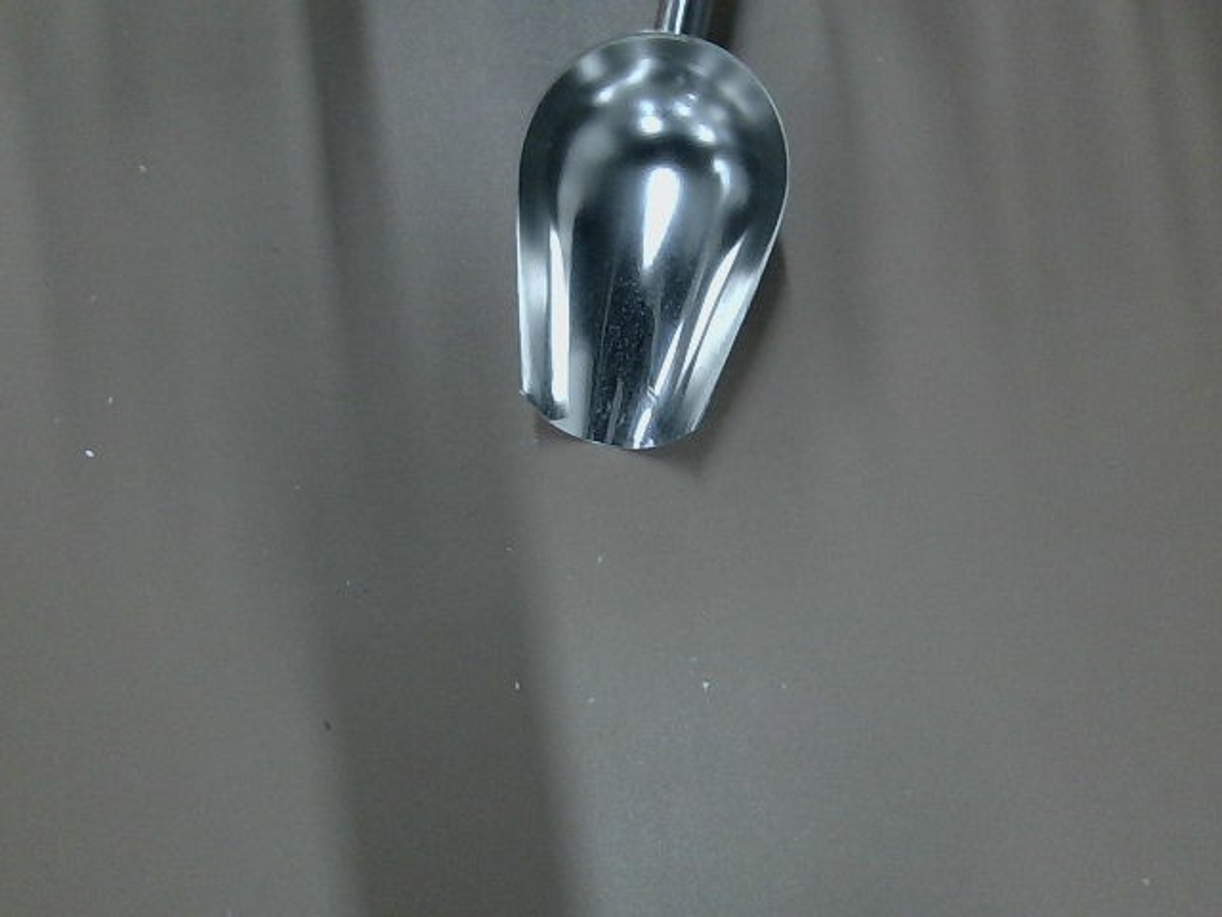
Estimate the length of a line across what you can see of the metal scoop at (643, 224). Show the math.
Actual span ≈ 9.5 cm
Edge pixels: (518, 224), (778, 224)
Span in the image = 778 - 518 = 260 px
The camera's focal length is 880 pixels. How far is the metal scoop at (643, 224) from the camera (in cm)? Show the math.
Distance from the camera = focal length * actual span / span in the image = 880 * 9.5 / 260 = 32.2 cm
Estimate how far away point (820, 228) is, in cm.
34.7
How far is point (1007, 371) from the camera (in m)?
0.344
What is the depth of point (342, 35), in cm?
35.5
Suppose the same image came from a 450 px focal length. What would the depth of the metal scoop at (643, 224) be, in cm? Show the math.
Distance from the camera = focal length * actual span / span in the image = 450 * 9.5 / 260 = 16.4 cm
